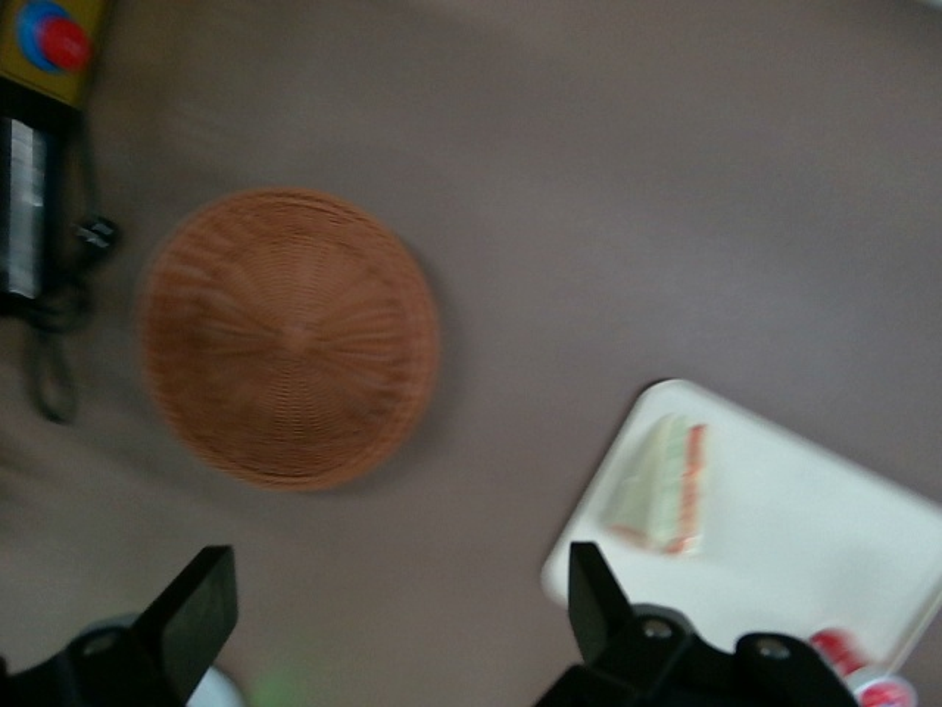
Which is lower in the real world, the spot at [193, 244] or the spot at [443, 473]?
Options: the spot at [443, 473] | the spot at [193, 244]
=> the spot at [443, 473]
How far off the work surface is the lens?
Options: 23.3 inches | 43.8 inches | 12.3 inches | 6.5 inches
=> 23.3 inches
